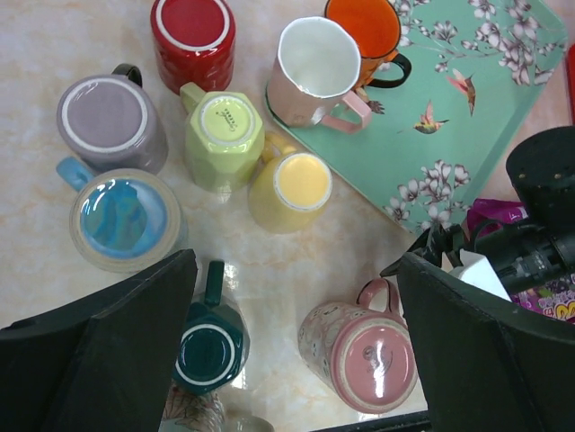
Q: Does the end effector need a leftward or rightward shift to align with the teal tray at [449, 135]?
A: Should be right.
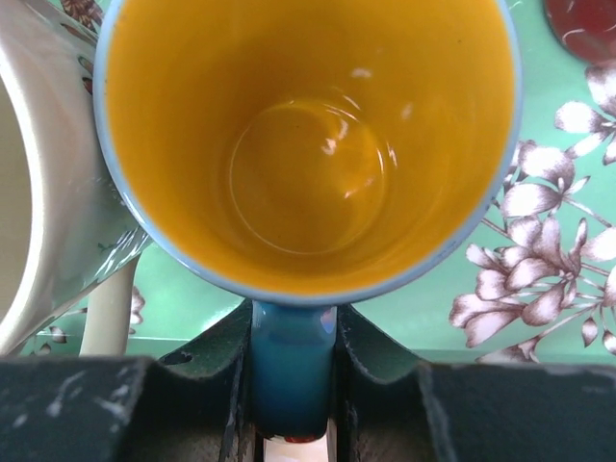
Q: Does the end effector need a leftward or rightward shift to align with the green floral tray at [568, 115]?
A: Should be right.
